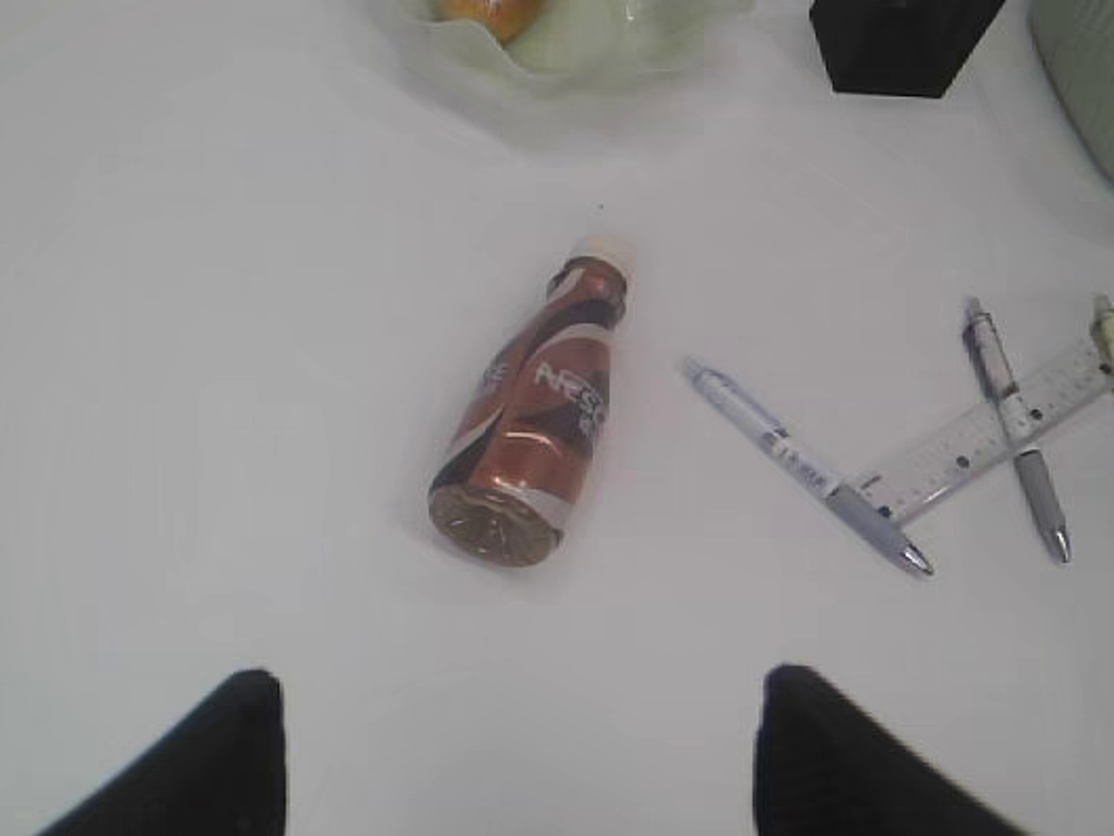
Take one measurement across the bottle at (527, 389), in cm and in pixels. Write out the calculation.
Real span: about 5.3 cm
Edge pixels: (487, 370), (601, 424)
Apparent span = sqrt((601 - 487)^2 + (424 - 370)^2) = 126 px
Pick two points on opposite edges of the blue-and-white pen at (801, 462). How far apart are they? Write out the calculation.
Real span: about 14.8 cm
Edge pixels: (686, 360), (926, 574)
Apparent span = sqrt((926 - 686)^2 + (574 - 360)^2) = 322 px
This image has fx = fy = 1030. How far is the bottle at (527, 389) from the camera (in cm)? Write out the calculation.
Depth = focal length * real span / apparent span = 1030 * 5.3 / 126 = 43.3 cm
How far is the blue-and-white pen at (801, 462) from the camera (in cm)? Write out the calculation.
Depth = focal length * real span / apparent span = 1030 * 14.8 / 322 = 47.3 cm
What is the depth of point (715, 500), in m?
0.477
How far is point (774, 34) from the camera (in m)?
0.635
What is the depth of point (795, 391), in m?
0.512
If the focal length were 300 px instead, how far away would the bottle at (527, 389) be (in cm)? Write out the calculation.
Depth = focal length * real span / apparent span = 300 * 5.3 / 126 = 12.6 cm
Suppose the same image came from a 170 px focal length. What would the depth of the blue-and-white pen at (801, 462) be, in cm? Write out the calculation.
Depth = focal length * real span / apparent span = 170 * 14.8 / 322 = 7.8 cm
